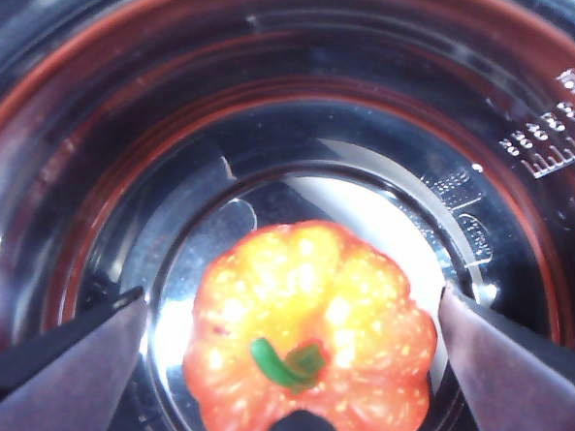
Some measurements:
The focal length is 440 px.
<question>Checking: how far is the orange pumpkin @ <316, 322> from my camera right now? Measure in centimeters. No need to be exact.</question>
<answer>11 centimeters.</answer>
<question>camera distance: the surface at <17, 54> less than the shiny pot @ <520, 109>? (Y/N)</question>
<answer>Y</answer>
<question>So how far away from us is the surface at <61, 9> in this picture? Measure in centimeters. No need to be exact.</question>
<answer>Its depth is about 10 centimeters.</answer>
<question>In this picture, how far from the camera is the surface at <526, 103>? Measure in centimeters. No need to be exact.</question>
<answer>Approximately 13 centimeters.</answer>
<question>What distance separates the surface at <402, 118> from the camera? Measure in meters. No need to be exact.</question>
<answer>Maybe 0.16 meters.</answer>
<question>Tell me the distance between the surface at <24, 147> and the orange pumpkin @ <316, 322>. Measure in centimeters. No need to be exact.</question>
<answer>Just about 9 centimeters.</answer>
